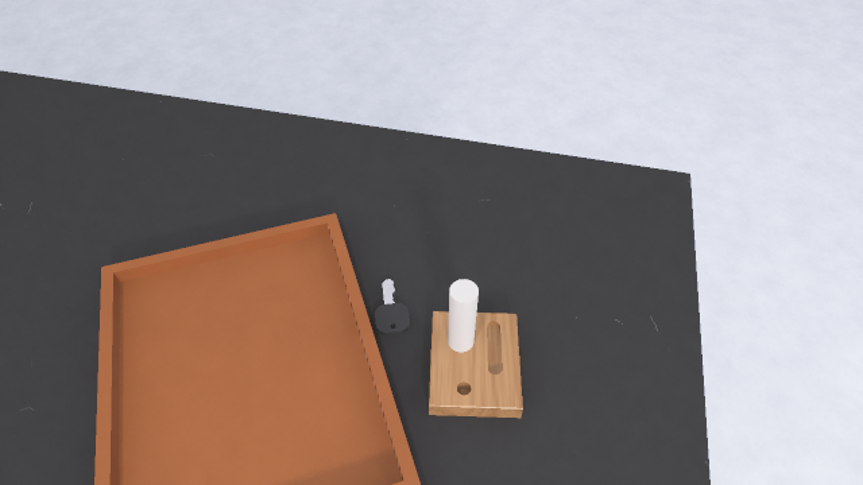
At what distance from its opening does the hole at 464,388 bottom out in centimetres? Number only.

0.9

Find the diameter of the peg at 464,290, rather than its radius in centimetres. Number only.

1.7

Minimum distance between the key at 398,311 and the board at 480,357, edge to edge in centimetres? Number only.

1.5

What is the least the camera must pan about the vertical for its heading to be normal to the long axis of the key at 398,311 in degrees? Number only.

82

